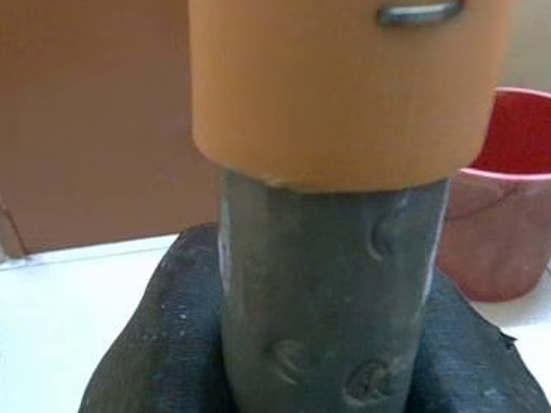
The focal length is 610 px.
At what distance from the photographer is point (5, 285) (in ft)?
3.915

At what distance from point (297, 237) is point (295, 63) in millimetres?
18

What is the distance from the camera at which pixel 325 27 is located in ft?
0.176

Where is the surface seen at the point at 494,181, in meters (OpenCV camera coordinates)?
(0.316, -0.035, 0.901)

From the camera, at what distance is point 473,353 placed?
2.59 inches

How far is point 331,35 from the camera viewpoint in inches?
2.13

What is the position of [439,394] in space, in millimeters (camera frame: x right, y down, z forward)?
(16, 19, 62)

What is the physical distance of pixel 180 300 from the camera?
69mm

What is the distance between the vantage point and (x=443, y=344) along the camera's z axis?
2.63 inches

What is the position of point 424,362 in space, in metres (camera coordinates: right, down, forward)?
(0.016, 0.017, 0.065)

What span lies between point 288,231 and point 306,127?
0.037 ft

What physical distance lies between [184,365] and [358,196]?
25mm

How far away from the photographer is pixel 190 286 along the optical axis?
71 millimetres

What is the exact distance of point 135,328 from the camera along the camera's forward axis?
2.65 inches

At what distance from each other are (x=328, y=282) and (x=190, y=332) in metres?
0.016

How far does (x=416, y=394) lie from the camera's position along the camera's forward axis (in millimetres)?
63
